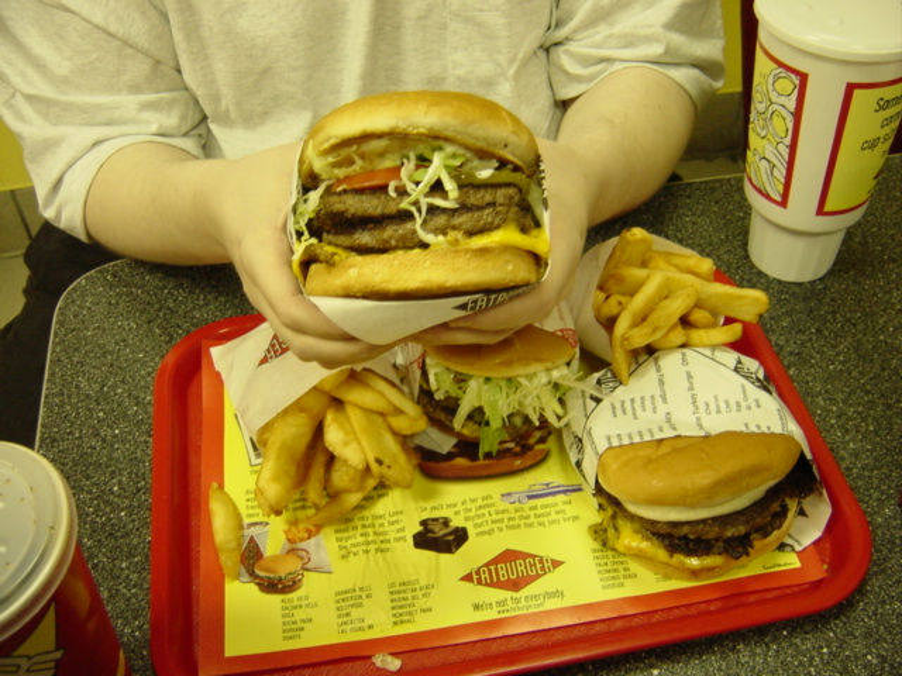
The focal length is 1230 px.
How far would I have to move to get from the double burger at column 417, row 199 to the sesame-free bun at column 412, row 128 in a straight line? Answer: About 3.3 centimeters, straight-line.
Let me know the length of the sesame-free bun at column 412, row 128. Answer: Somewhere around 10.3 centimeters.
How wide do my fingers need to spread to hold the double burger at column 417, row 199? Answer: Around 11.5 centimeters, I'd say.
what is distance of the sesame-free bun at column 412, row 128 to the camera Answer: Roughly 56.5 centimeters from the viewpoint.
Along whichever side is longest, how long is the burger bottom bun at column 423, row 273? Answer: That's around 10.8 centimeters.
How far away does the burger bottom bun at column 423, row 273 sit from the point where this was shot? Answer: Around 55.9 centimeters.
